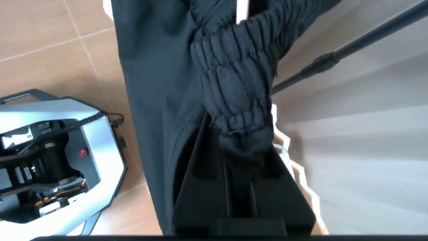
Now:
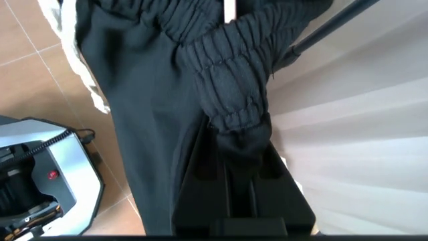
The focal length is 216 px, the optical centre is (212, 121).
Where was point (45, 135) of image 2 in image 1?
[80, 115]
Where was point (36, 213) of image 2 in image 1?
[64, 185]
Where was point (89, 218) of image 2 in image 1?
[110, 197]
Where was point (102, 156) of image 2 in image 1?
[127, 141]
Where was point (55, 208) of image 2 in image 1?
[81, 183]
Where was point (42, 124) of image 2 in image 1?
[79, 104]
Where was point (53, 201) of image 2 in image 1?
[79, 177]
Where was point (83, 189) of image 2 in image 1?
[108, 169]
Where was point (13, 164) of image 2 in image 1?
[50, 137]
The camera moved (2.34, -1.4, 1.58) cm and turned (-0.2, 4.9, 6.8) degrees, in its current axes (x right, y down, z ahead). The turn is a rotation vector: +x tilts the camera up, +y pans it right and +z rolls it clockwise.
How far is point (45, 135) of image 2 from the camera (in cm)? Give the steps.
Match in image 1: (80, 115)
Lens distortion: small
Without the rotation = (80, 115) rotated by (0.2, -4.9, -6.8) degrees = (53, 132)
Parallax in x = 53 - 45 = 8 px, too small to triangulate
Depth ≈ 77.2 cm
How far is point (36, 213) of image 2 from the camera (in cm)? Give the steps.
Match in image 1: (64, 185)
Lens distortion: small
Without the rotation = (64, 185) rotated by (0.2, -4.9, -6.8) degrees = (45, 208)
Parallax in x = 45 - 36 = 9 px, too small to triangulate
Depth ≈ 76.9 cm
